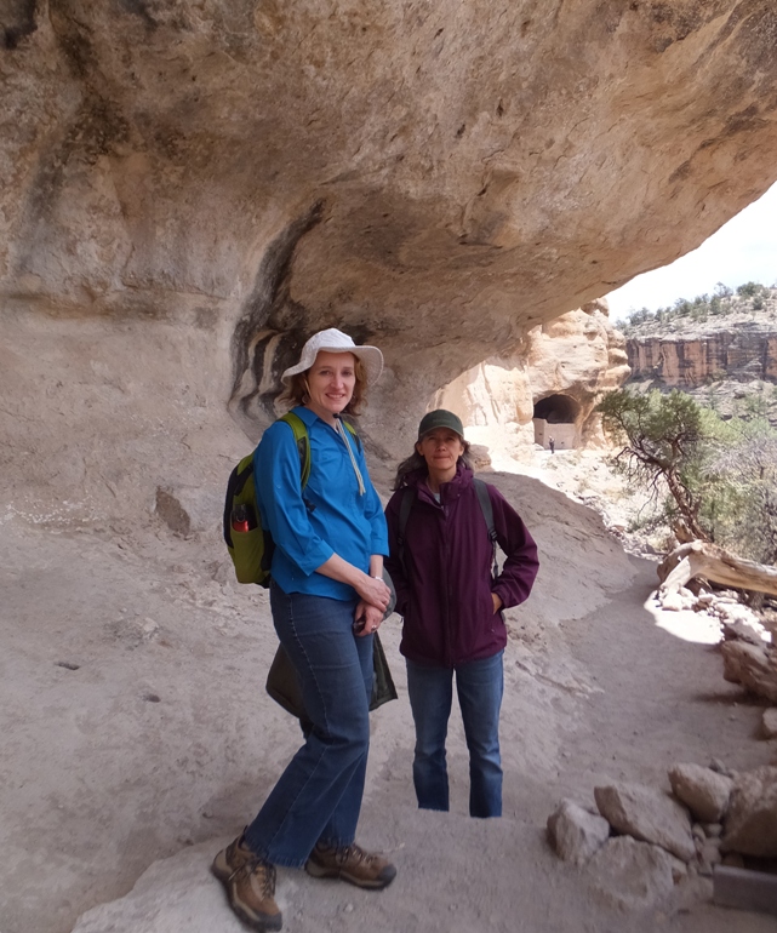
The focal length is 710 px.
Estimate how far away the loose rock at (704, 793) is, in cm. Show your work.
Endpoints: (669, 781), (732, 781)
Actual size ≈ 19.7 cm
Apparent size = 732 − 669 = 63 px
Depth = focal length × actual size / apparent size = 710 × 19.7 / 63 = 222.0 cm
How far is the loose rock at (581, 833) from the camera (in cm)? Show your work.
Endpoints: (550, 814), (598, 850)
Actual size ≈ 17.0 cm
Apparent size = √((598 − 550)² + (850 − 814)²) = 60 px
Depth = focal length × actual size / apparent size = 710 × 17.0 / 60 = 201.2 cm
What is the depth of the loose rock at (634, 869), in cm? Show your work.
Endpoints: (586, 872), (672, 872)
Actual size ≈ 23.0 cm
Apparent size = 672 − 586 = 86 px
Depth = focal length × actual size / apparent size = 710 × 23.0 / 86 = 189.9 cm
